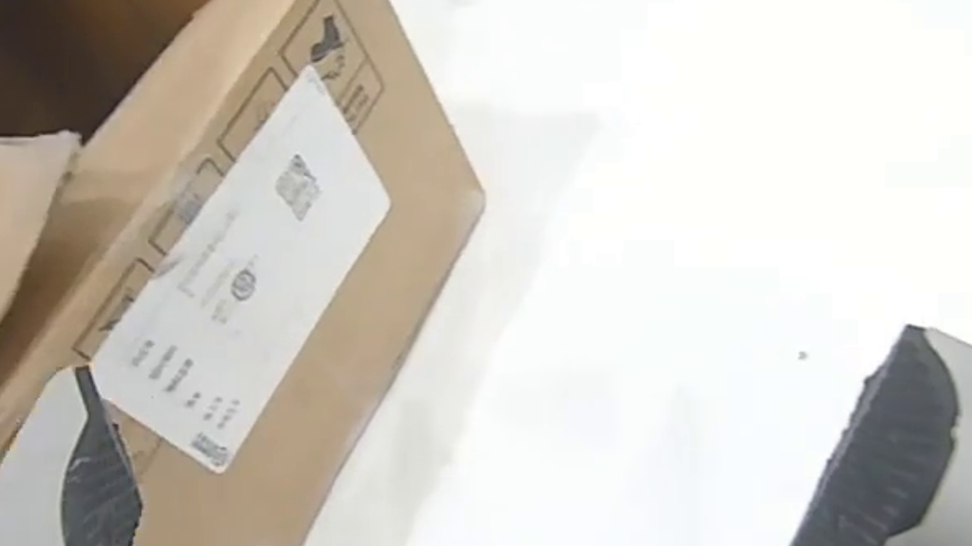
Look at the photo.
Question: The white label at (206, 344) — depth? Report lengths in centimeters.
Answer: 25.9 centimeters

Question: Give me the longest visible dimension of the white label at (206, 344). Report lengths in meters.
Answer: 0.125 meters

